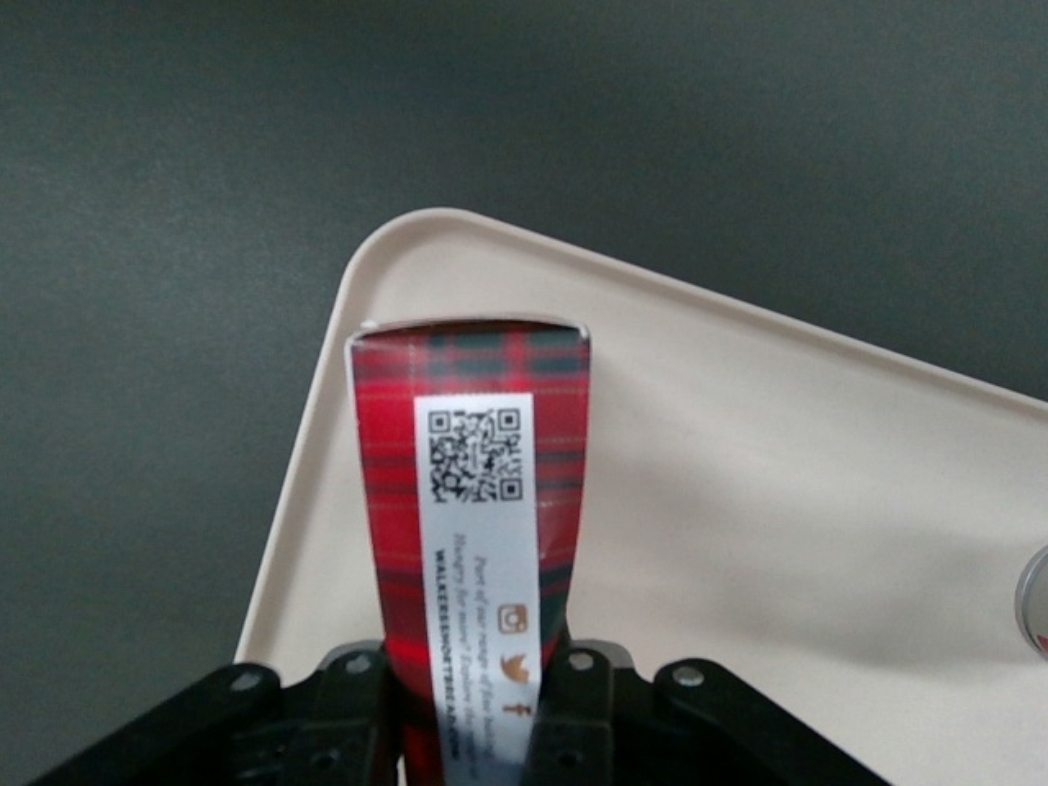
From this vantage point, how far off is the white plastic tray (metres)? 0.243 m.
